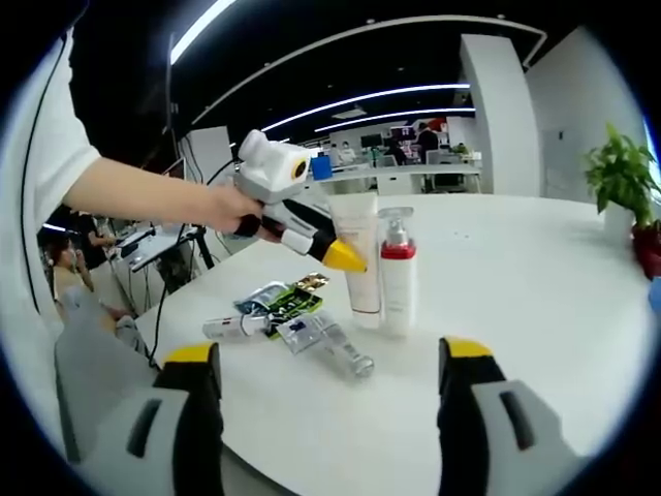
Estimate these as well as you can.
What's nearer the camera in this picture, the spot at 448,386 or the spot at 442,123?
[A] the spot at 442,123
[B] the spot at 448,386
[B] the spot at 448,386
What's nearer the camera in this picture, the spot at 455,369 or the spot at 387,388?
[A] the spot at 455,369
[B] the spot at 387,388
[A] the spot at 455,369
What's nearer the camera in this picture, the spot at 254,269 or the spot at 401,198?
[A] the spot at 401,198
[B] the spot at 254,269
[B] the spot at 254,269
What's the camera depth reading for the spot at 320,231?
[A] 24 centimeters
[B] 35 centimeters
[C] 16 centimeters
[D] 52 centimeters
[A] 24 centimeters
Give me the direct distance from the spot at 442,123 to the spot at 254,269.
[A] 594 centimeters
[B] 146 centimeters
[C] 372 centimeters
[D] 233 centimeters
[A] 594 centimeters
